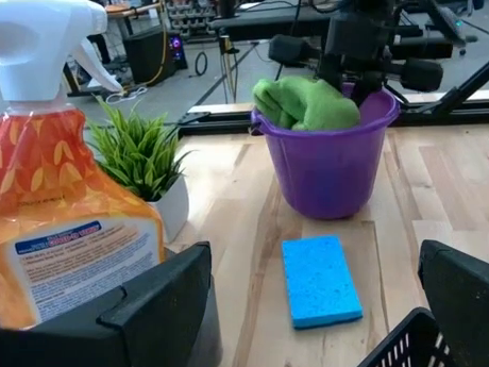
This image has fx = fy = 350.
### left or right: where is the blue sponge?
right

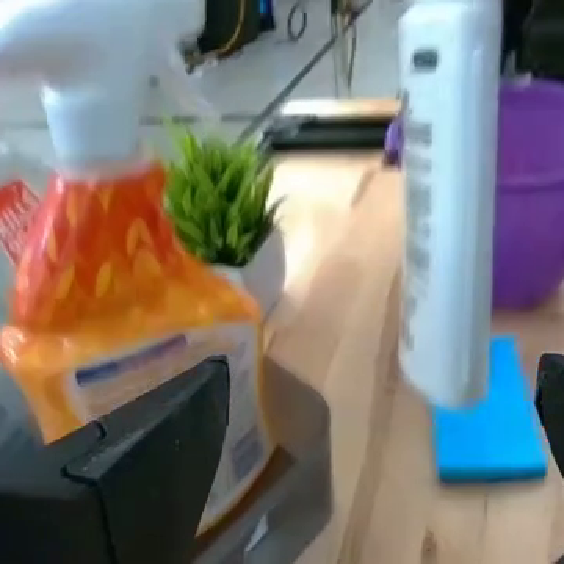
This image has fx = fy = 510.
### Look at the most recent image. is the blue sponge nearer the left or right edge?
right

